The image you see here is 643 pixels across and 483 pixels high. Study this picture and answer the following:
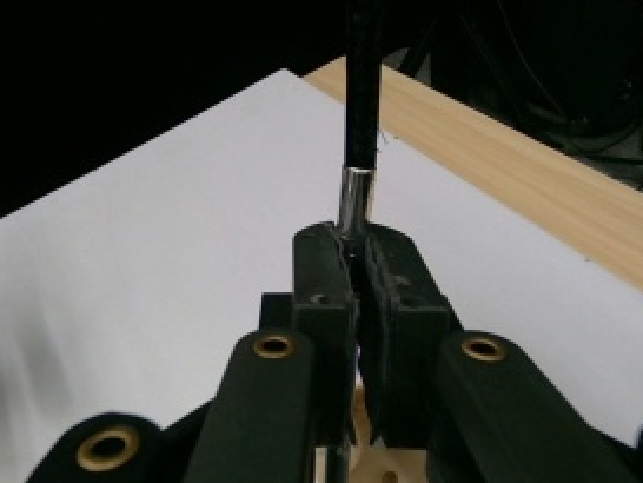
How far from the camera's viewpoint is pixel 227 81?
25.54 inches

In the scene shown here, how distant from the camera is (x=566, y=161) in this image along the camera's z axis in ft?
1.50

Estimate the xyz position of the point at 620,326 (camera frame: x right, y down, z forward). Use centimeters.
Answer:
(18.3, 5.2, 32.3)

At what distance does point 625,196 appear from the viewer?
41.8 cm

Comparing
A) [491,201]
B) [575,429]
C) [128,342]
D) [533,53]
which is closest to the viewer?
[575,429]

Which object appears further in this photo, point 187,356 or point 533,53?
point 533,53

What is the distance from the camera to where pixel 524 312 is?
0.34 metres

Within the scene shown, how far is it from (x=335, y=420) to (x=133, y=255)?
15.64 inches

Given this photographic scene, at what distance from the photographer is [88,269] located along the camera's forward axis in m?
0.44

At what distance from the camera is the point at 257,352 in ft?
0.23

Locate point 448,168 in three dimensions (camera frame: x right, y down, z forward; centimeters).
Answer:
(11.5, -6.7, 47.1)

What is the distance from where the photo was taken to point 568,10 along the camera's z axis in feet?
4.15

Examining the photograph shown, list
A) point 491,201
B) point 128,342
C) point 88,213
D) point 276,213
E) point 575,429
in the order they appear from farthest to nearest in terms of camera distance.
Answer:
point 88,213 → point 276,213 → point 491,201 → point 128,342 → point 575,429

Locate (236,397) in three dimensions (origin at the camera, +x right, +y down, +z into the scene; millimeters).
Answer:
(-10, 18, 61)

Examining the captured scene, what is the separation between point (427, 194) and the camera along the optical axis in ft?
1.40

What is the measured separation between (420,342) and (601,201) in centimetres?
40.4

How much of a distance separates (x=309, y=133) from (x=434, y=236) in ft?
0.60

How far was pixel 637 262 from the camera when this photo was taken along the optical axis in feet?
1.23

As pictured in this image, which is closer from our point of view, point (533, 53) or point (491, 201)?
point (491, 201)

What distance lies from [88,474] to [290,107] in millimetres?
520

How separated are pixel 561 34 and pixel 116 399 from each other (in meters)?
1.38

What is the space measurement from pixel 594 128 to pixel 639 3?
1.134 feet

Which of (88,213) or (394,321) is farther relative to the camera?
(88,213)
